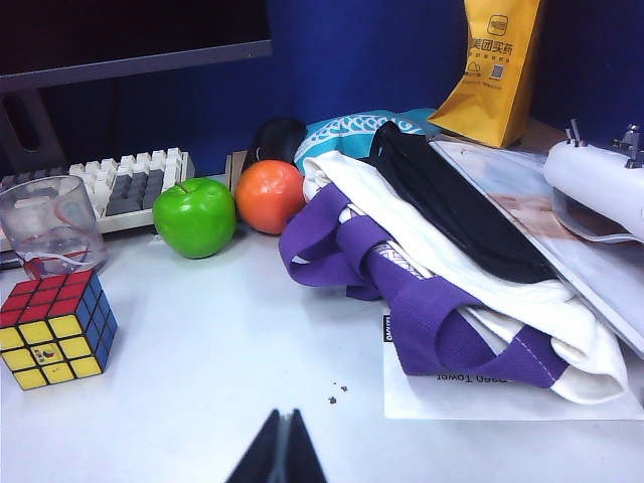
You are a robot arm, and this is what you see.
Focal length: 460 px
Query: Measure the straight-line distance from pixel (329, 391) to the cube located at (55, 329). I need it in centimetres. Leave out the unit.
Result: 18.8
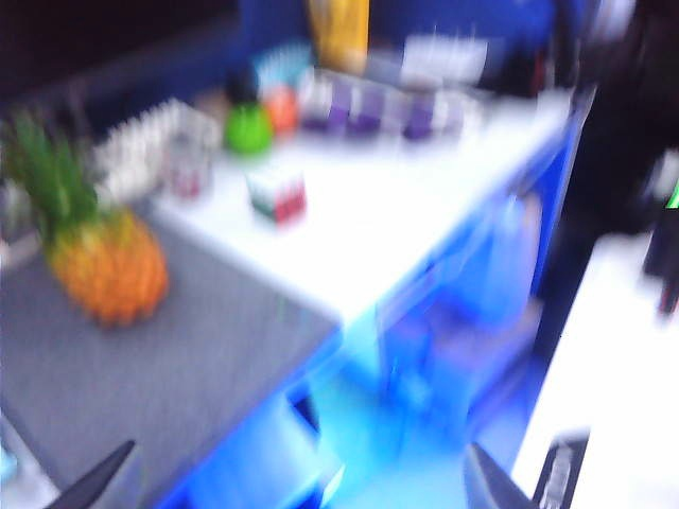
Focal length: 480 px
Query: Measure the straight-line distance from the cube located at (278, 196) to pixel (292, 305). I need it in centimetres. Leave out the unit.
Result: 17.9
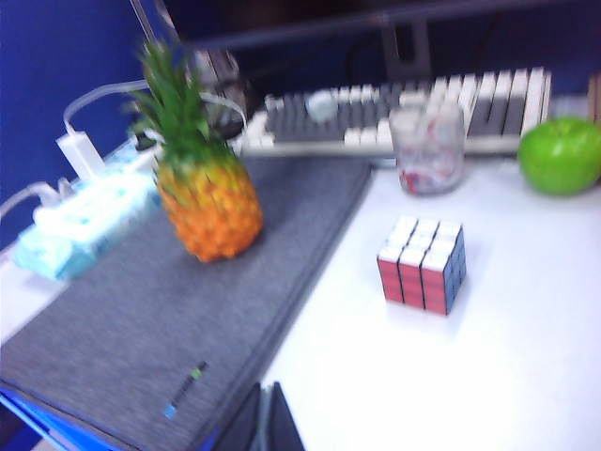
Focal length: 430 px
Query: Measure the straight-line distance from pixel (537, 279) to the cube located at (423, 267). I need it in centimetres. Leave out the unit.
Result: 11.2
